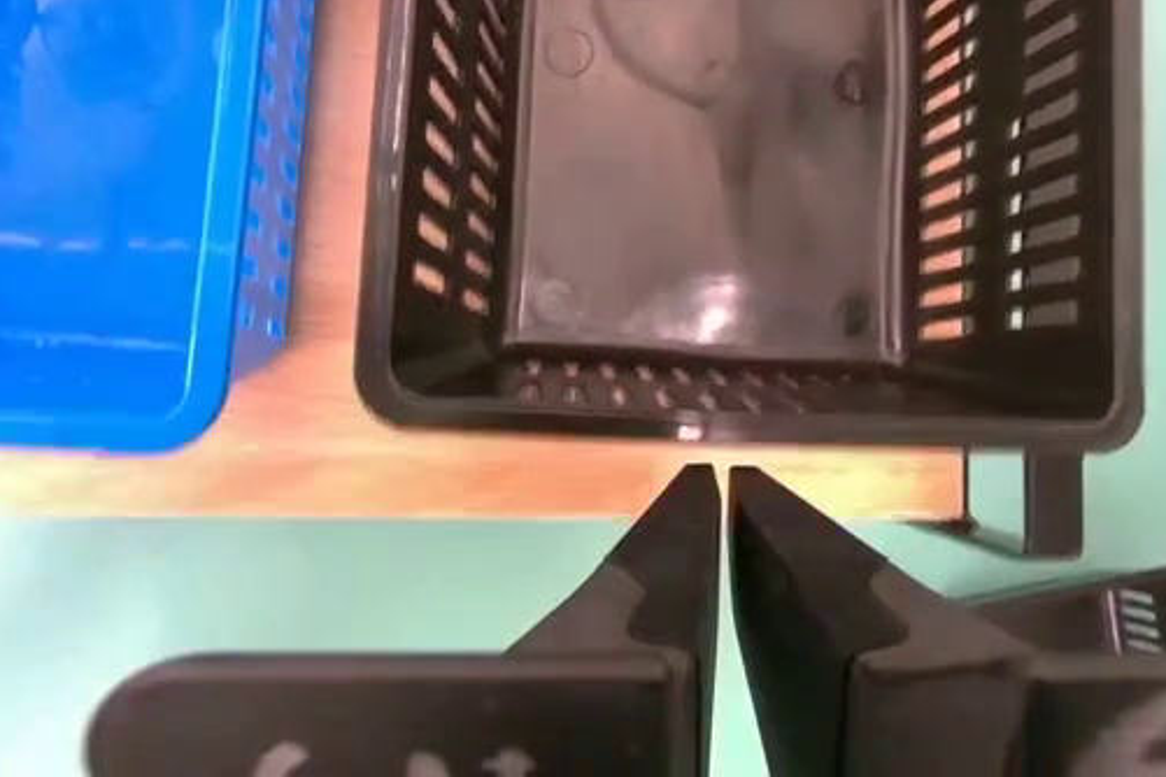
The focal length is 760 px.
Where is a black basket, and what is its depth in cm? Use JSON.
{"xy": [755, 170], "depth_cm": 15.9}
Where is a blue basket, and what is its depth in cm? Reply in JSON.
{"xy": [108, 52], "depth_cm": 14.3}
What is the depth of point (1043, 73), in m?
0.130
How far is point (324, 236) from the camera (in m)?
0.146
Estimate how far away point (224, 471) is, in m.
0.141
